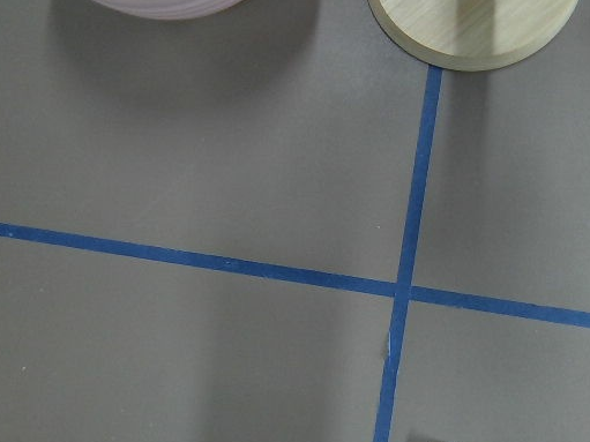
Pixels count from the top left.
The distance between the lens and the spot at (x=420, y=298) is 363 mm.
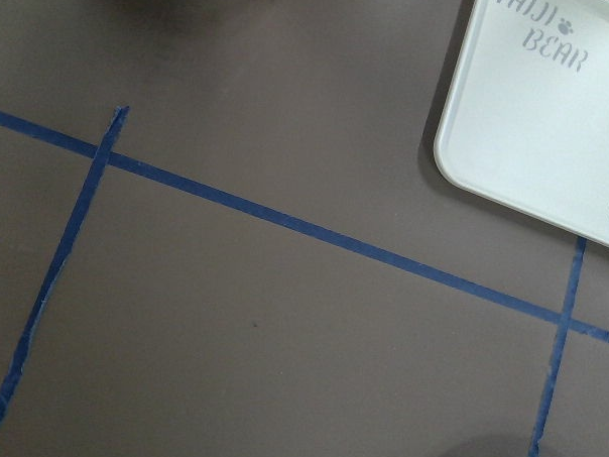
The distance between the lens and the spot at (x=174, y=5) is 364 mm.
